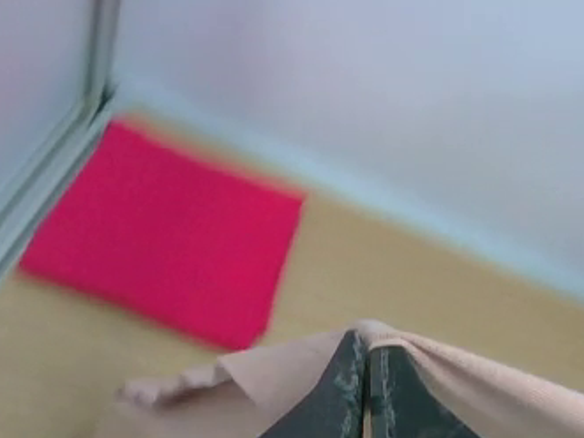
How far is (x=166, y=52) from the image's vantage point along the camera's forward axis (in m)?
0.839

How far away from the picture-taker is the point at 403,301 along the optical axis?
31.28 inches

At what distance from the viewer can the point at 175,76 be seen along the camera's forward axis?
860 millimetres

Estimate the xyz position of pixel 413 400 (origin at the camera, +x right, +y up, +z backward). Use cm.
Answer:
(1.8, -2.7, -10.2)

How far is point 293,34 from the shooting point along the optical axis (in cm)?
77.4

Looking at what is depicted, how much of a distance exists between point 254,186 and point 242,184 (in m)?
0.014

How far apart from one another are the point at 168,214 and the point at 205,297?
109 mm

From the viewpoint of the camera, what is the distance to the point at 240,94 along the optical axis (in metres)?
0.850

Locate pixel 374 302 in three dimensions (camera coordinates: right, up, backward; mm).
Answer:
(95, -95, -780)

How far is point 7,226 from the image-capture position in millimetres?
722

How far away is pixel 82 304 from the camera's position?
2.221ft

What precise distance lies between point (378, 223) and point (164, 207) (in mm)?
262

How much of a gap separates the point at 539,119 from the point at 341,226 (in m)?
0.262

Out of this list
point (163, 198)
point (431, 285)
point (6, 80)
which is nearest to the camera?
point (6, 80)

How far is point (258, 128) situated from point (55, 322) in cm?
34.7

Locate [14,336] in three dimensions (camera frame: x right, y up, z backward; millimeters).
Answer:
(-241, -104, -639)

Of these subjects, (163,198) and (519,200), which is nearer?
(163,198)

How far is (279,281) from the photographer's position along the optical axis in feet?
2.498

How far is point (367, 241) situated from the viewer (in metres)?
0.840

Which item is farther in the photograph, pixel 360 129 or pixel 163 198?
pixel 360 129

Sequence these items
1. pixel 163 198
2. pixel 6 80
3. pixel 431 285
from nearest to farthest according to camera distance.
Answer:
pixel 6 80
pixel 163 198
pixel 431 285

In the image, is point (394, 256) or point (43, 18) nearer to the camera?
point (43, 18)

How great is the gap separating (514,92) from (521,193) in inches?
5.60
